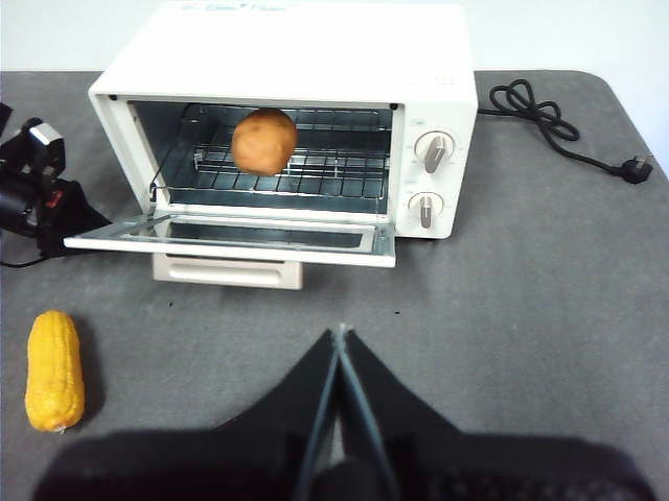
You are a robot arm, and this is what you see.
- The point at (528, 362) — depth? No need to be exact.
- 46cm.
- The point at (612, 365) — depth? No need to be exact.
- 46cm.
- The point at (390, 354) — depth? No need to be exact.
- 47cm.
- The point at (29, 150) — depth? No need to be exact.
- 44cm.
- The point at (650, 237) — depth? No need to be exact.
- 57cm.
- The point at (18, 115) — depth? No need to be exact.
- 76cm.
